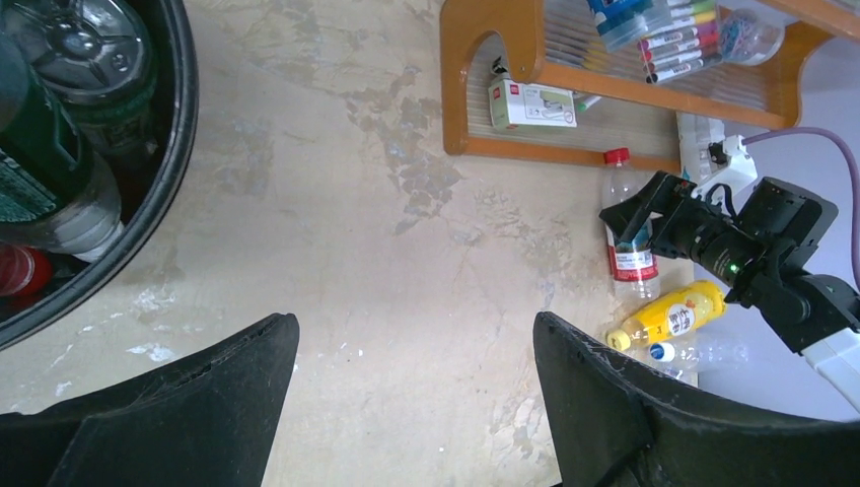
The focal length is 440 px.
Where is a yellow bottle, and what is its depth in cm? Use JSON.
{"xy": [691, 304], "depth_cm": 67.3}
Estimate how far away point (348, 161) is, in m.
0.487
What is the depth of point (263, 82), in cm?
44.6
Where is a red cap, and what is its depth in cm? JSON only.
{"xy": [617, 156], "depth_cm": 65.1}
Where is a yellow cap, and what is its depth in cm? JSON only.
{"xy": [617, 334], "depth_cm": 64.8}
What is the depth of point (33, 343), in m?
0.359
